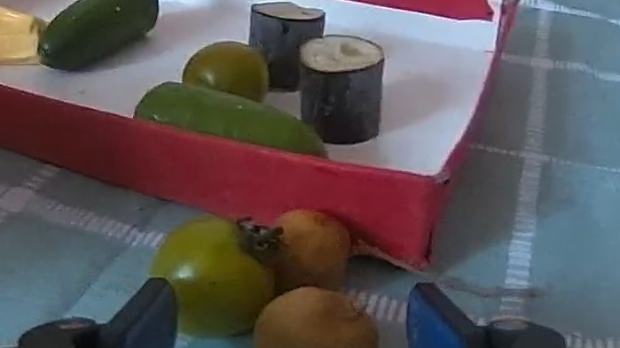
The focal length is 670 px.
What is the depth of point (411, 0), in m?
0.360
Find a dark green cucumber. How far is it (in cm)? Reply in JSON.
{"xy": [113, 14], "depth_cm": 32.7}
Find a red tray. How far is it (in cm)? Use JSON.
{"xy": [393, 206], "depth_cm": 19.9}
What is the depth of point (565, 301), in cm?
19.5
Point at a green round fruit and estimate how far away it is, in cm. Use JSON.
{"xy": [231, 66], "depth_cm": 27.0}
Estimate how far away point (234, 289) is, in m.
0.169
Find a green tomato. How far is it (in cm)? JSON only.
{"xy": [211, 266], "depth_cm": 16.9}
